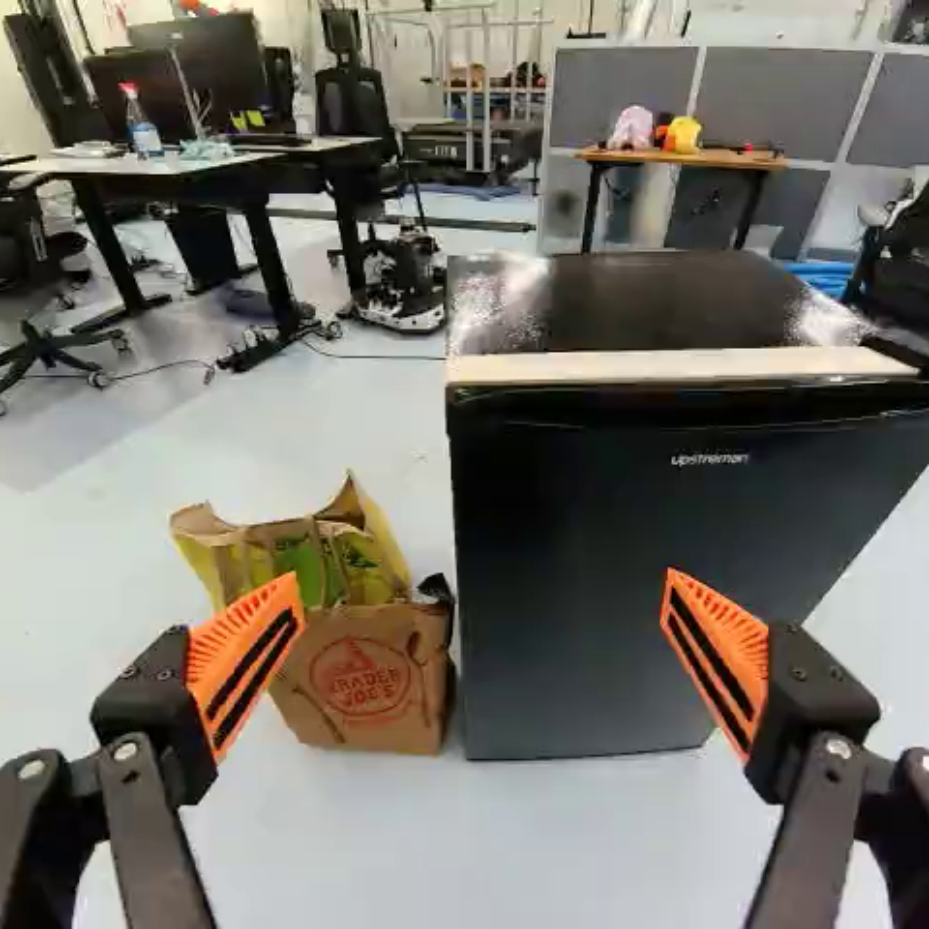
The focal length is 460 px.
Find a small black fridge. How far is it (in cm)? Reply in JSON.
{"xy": [659, 411], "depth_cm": 38.5}
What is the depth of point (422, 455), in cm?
158.1
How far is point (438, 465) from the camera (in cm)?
154.4
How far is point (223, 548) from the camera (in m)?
0.96
